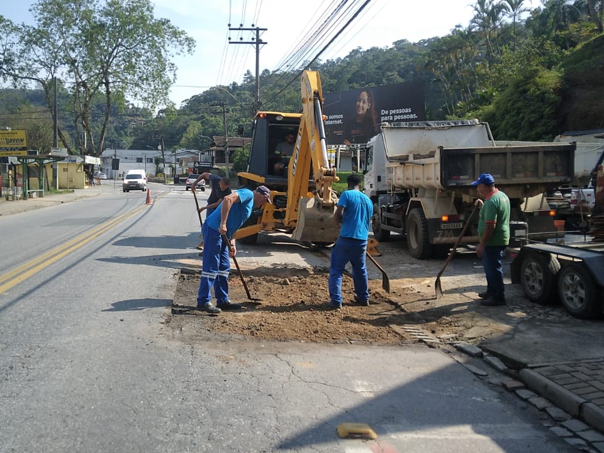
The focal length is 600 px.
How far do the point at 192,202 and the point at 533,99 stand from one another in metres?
17.6

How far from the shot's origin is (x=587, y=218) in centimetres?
1286

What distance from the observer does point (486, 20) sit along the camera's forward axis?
5620 centimetres

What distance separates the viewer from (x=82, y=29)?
161ft

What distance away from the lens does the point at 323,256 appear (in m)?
12.8

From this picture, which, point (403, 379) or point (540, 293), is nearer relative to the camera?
point (403, 379)

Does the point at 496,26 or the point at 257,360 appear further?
the point at 496,26

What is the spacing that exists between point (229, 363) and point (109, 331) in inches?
60.6

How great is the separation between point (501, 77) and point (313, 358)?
125 feet

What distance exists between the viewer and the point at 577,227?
13496 mm

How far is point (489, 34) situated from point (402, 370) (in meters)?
57.6

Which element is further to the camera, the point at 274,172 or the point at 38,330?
the point at 274,172

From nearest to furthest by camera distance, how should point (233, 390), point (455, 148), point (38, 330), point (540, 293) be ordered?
1. point (233, 390)
2. point (38, 330)
3. point (540, 293)
4. point (455, 148)

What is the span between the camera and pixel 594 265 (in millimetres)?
6822

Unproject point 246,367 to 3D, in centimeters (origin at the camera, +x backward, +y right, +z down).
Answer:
(-517, -48, 123)

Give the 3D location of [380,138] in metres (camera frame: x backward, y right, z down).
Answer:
(-15.18, 1.97, -2.23)

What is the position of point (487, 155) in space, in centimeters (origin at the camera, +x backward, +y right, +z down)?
(-1085, 331, -126)

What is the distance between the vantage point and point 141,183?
1927 inches

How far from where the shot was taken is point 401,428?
4100 mm

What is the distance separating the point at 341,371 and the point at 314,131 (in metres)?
6.30

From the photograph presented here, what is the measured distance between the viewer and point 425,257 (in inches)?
478

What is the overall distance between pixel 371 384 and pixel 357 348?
105 centimetres

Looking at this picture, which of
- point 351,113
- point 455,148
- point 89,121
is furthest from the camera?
point 89,121
